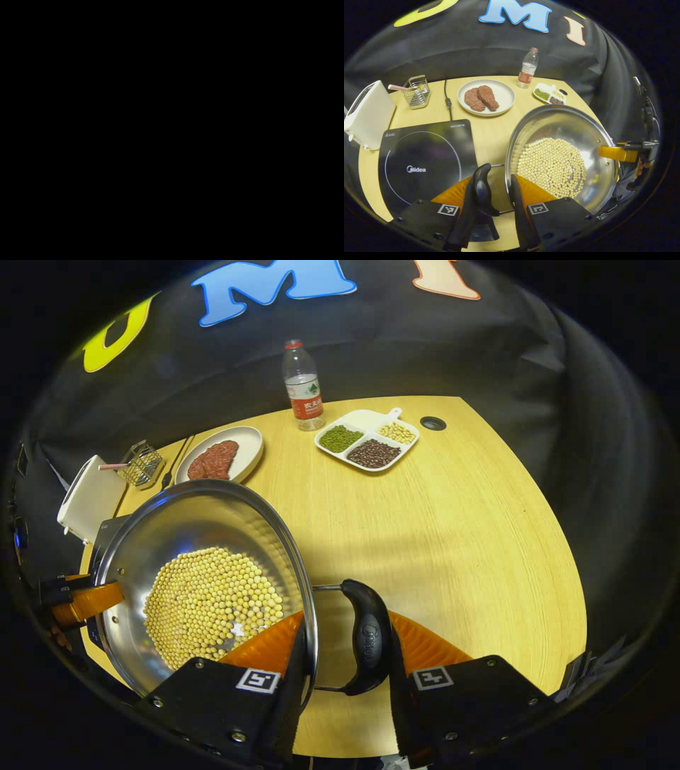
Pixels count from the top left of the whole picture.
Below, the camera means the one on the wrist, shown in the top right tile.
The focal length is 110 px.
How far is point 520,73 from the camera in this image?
0.455 m

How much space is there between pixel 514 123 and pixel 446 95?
28.3 centimetres

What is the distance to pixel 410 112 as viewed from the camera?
11.47 inches

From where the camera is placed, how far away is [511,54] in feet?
1.427

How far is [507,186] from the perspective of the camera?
11.4 centimetres

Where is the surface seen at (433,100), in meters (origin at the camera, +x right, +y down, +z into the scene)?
(-0.292, -0.113, 0.348)

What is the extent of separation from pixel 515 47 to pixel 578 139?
0.486 meters

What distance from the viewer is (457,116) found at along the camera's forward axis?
32.9cm

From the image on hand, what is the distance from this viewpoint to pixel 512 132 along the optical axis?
33.8 centimetres

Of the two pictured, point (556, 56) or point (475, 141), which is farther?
point (556, 56)

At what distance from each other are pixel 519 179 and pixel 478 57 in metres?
0.514

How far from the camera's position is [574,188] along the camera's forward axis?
0.183m

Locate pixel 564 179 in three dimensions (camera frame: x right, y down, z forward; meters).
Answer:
(0.115, 0.122, 0.195)

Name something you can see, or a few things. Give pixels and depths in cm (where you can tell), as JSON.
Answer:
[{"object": "wooden table", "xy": [492, 129], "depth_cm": 32.9}, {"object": "white toaster", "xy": [368, 114]}, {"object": "steel pot", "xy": [562, 154], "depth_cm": 23.0}, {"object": "wire basket", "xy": [416, 91]}, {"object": "black side handle", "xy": [481, 189], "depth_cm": 9.8}, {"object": "bottle", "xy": [527, 68], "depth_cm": 41.3}]

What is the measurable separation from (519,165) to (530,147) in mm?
47

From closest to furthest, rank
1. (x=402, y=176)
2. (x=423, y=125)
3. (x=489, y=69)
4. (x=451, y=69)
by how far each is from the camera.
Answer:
(x=402, y=176)
(x=423, y=125)
(x=451, y=69)
(x=489, y=69)

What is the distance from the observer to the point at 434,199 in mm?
62

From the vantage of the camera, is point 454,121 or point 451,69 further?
point 451,69
